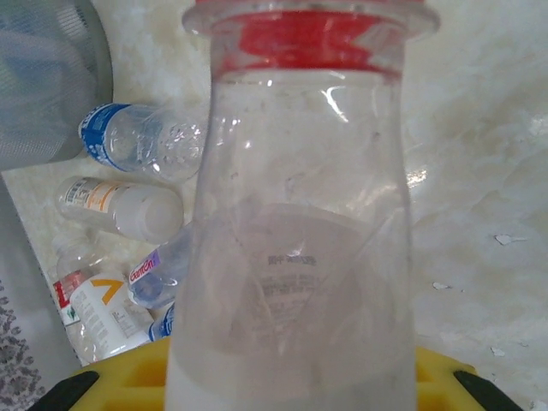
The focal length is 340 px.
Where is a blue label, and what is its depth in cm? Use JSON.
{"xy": [92, 130], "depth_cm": 30.7}
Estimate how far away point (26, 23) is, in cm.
29.2
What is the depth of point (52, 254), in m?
0.555
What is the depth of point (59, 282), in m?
0.482
